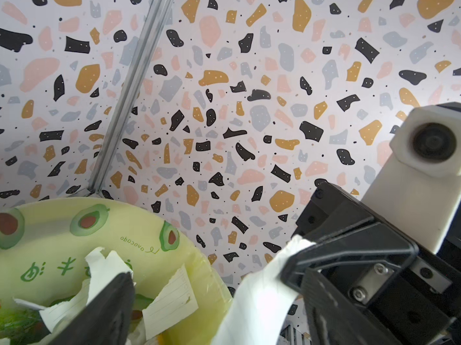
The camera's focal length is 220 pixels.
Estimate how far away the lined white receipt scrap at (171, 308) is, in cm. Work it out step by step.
Actual size ≈ 4.1 cm
Edge pixels: (157, 296), (183, 318)
Apparent size = √((183 - 157)² + (318 - 296)²) = 34 px
Depth = focal length × actual size / apparent size = 220 × 4.1 / 34 = 26.5 cm
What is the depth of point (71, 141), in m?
0.53
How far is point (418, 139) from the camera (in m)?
0.12
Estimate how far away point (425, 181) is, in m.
0.13
